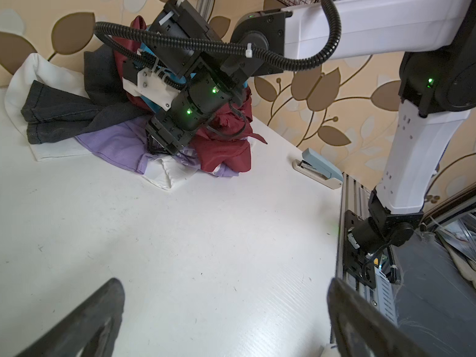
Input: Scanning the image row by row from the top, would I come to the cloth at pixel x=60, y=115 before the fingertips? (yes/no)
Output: Yes
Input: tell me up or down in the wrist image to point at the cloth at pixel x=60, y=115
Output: Up
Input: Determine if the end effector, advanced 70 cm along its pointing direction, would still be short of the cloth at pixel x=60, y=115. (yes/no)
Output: No
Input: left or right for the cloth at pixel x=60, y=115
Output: Left
